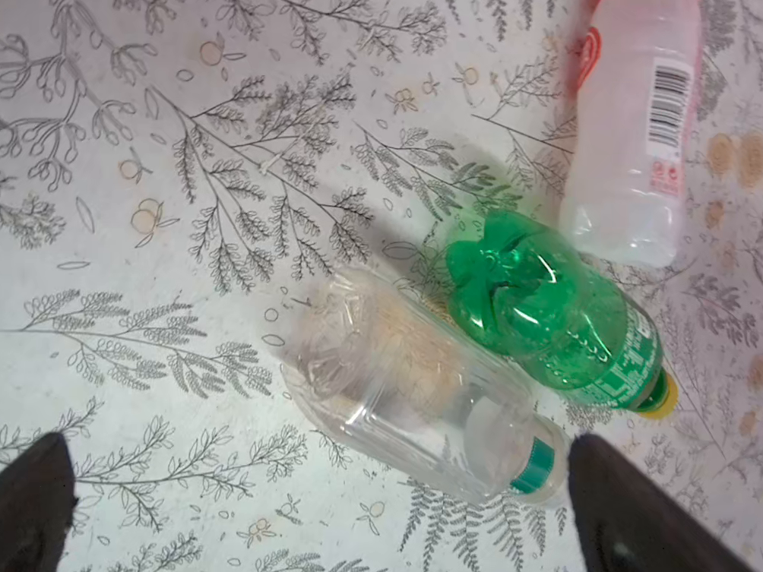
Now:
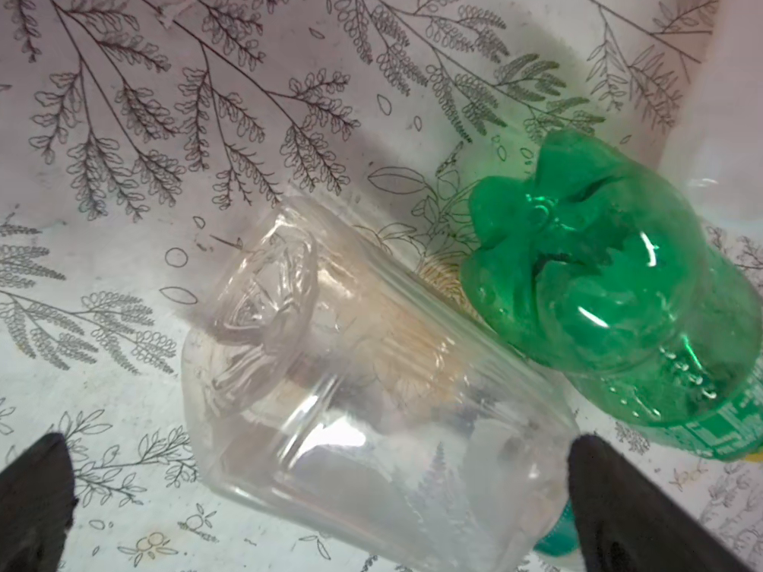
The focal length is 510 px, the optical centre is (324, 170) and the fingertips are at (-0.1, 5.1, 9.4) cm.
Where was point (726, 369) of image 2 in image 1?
[610, 342]
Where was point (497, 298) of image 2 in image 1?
[471, 315]
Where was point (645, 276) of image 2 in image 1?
[552, 290]
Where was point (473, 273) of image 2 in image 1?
[455, 303]
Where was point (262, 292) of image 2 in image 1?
[332, 329]
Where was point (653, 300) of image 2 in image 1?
[559, 304]
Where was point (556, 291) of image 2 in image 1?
[505, 305]
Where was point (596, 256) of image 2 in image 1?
[525, 281]
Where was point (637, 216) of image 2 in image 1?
[545, 255]
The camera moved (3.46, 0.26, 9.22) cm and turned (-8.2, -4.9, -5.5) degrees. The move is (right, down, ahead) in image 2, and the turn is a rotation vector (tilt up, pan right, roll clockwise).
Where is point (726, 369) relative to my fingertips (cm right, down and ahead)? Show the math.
Same point in image 1: (610, 342)
Lens distortion: small
Corrected for the turn = (610, 342) rotated by (8.2, 4.9, 5.5) degrees = (642, 299)
Shift in x = 642 - 726 = -84 px
Pixels from centre = 642 - 324 = 318 px
Depth = (focal length * move right - pixels from centre * move ahead) / shift = (510 * 3.46 - 318 * 9.22) / (-84) = (1764.6 - 2931.96) / (-84) = -1167.36 / (-84) = 13.9 cm
Right of the camera ≈ 11.0 cm
Down from the camera ≈ 5.0 cm
From the fingertips = (right, down, depth) - fingertips = (11.0, 5.0, 13.9) - (-0.1, 5.1, 9.4) = (11.1, -0.1, 4.5) cm
Between the fingers? no
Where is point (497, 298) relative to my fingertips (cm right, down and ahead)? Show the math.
Same point in image 1: (471, 315)
Lens distortion: small, but non-square pixels can throw off triangulation
Depth ≈ 14.4 cm
Right of the camera ≈ 4.9 cm
Down from the camera ≈ 3.4 cm
From the fingertips = (right, down, depth) - fingertips = (4.9, 3.4, 14.4) - (-0.1, 5.1, 9.4) = (5.0, -1.7, 5.0) cm
Between the fingers? no
